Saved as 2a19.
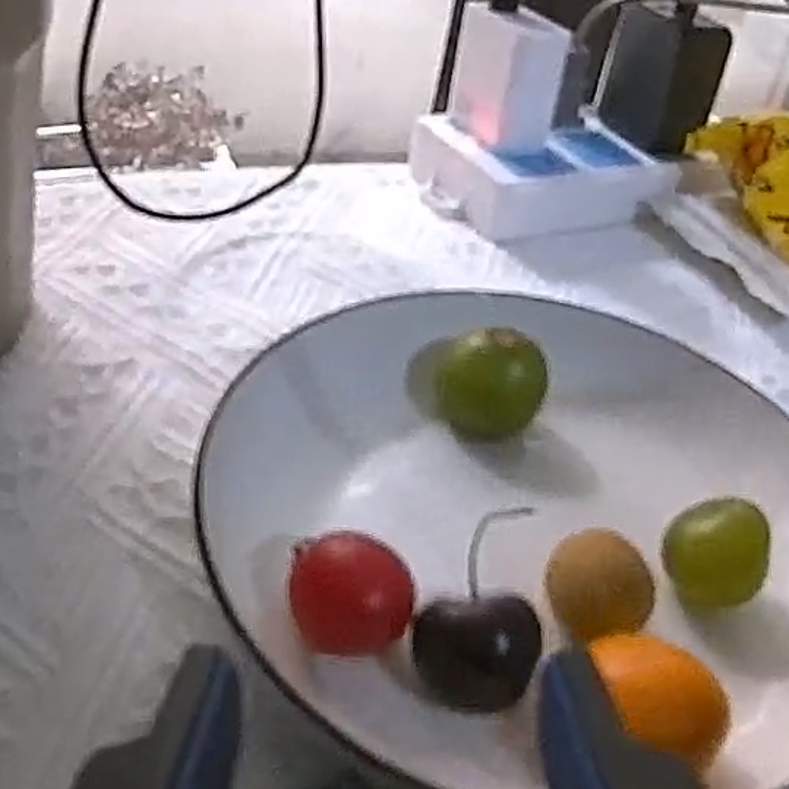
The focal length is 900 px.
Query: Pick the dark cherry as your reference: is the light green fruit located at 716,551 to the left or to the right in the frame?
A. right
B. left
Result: A
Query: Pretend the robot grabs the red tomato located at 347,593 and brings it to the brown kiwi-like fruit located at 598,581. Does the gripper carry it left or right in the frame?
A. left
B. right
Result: B
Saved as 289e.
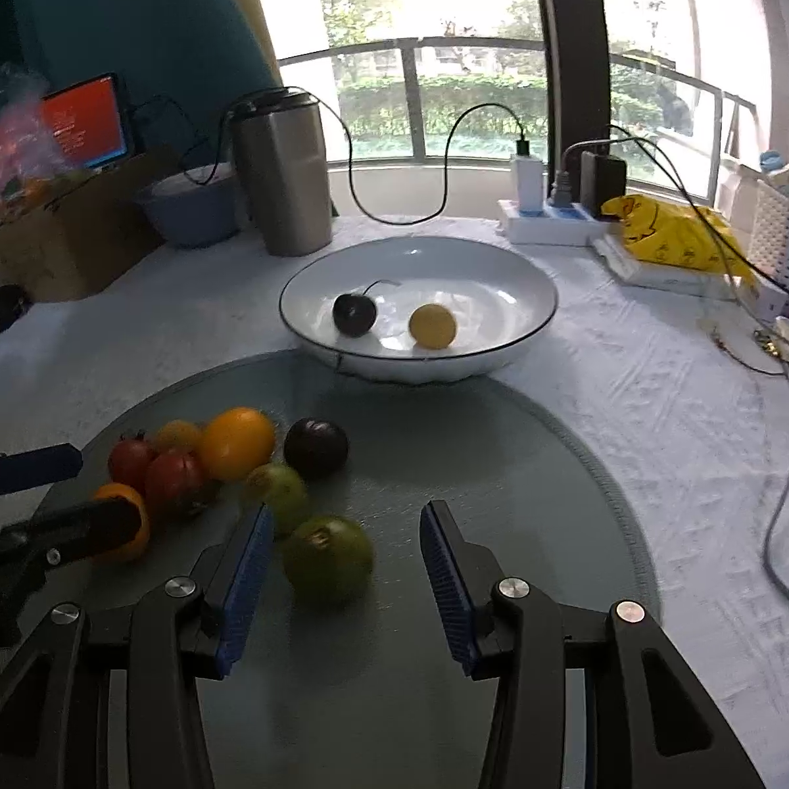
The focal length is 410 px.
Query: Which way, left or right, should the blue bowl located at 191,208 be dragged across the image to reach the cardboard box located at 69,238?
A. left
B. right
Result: A
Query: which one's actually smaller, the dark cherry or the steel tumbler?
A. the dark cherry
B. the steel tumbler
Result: A
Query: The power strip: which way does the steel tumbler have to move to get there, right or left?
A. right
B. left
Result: A
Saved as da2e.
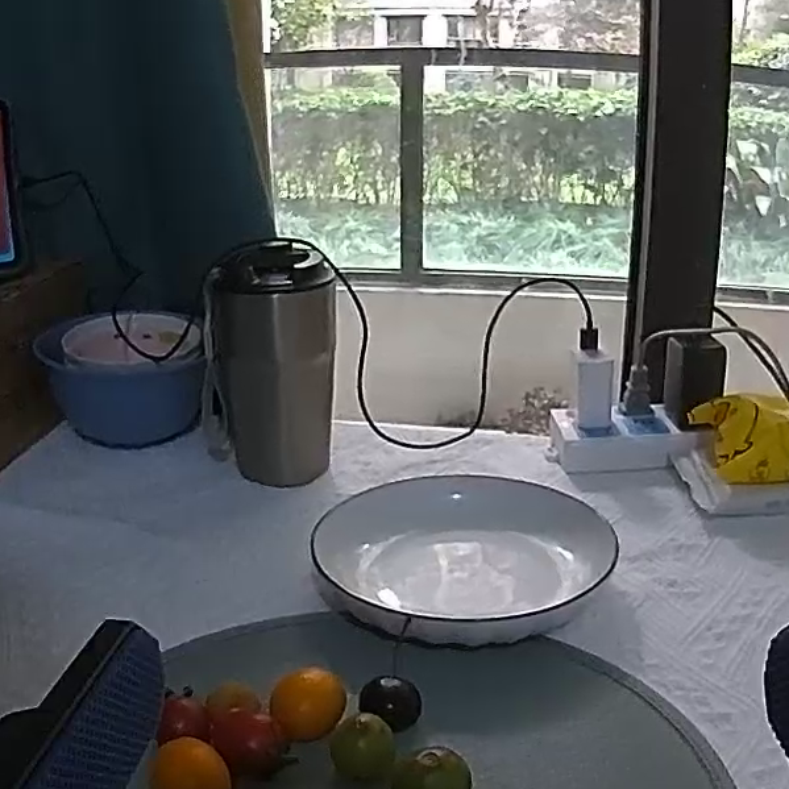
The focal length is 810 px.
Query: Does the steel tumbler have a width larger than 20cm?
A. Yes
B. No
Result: B
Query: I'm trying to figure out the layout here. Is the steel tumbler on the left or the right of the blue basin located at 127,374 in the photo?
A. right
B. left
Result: A
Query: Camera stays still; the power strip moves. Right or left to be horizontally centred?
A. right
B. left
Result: B
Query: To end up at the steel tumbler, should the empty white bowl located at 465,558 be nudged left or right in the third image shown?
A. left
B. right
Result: A
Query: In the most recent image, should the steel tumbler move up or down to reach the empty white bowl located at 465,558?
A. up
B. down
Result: B
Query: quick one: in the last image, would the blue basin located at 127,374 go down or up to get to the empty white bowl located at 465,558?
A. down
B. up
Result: A
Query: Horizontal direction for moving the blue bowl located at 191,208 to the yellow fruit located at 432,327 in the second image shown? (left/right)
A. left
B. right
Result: B
